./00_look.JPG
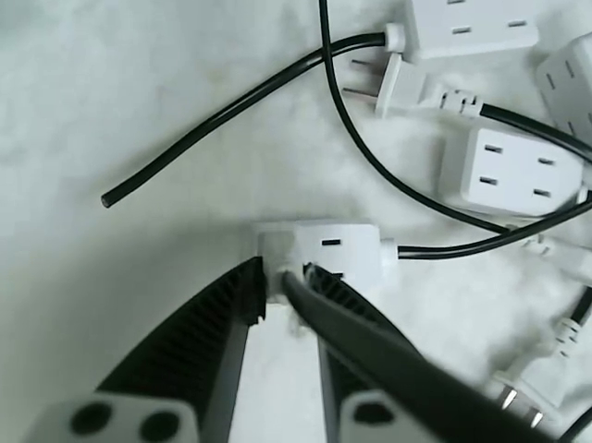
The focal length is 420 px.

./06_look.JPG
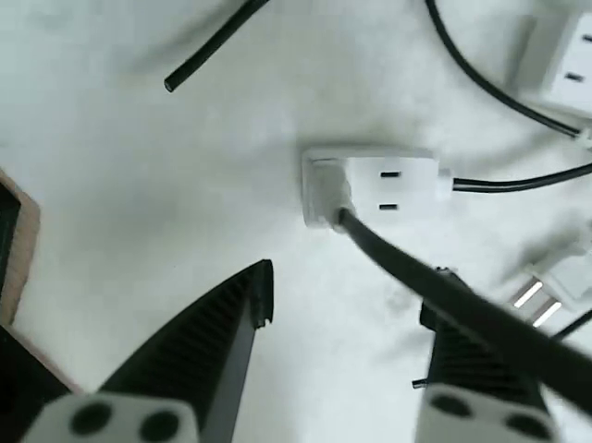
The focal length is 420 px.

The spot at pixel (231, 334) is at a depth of 4.0 inches.
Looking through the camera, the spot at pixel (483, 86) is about 5.9 inches away.
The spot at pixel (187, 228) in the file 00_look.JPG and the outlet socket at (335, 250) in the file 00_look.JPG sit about 2.3 inches from each other.
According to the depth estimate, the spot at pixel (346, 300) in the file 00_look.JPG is 4.5 inches from the camera.
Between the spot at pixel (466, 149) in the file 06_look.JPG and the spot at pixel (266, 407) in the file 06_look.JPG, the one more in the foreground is the spot at pixel (466, 149) in the file 06_look.JPG.
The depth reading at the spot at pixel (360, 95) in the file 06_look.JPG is 6.1 inches.
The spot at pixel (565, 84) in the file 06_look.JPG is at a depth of 5.3 inches.
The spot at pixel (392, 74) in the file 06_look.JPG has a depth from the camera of 6.0 inches.
